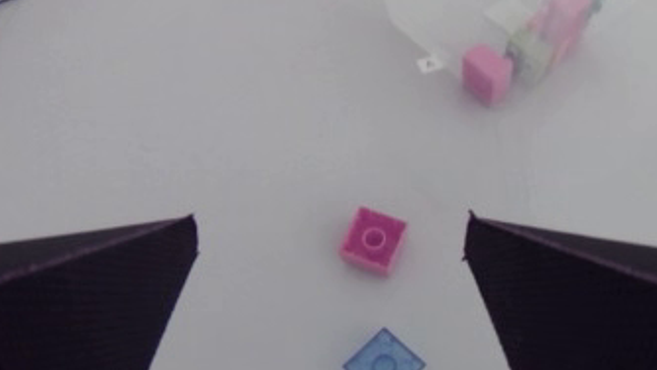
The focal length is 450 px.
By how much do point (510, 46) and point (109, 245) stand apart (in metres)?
0.252

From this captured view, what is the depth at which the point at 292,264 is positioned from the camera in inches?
10.98

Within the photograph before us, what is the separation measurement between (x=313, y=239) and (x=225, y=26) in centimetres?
22.8

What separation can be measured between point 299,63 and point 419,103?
105 millimetres

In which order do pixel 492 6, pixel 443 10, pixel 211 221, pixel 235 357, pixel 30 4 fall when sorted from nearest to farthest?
pixel 492 6 < pixel 235 357 < pixel 443 10 < pixel 211 221 < pixel 30 4

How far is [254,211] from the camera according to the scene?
0.983ft

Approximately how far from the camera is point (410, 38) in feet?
1.146

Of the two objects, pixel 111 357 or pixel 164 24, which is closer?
pixel 111 357

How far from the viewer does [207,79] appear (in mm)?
363

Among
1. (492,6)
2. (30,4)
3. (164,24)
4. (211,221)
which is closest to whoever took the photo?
(492,6)

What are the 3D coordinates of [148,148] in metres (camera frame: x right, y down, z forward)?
(-0.145, -0.026, 0.338)

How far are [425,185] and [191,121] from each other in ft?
0.622

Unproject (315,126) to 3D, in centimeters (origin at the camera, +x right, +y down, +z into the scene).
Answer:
(-0.9, -4.2, 32.4)

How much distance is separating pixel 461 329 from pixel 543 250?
187 millimetres

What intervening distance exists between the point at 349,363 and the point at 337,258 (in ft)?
0.232

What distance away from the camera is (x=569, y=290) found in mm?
67

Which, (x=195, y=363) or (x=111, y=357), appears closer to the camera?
(x=111, y=357)

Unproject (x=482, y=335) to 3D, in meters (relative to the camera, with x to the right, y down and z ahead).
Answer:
(0.088, 0.090, 0.240)

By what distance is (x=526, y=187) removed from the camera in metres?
0.275

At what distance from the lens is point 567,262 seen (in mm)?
68

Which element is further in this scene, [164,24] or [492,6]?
[164,24]

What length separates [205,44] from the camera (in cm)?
38.5

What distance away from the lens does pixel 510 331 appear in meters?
0.087
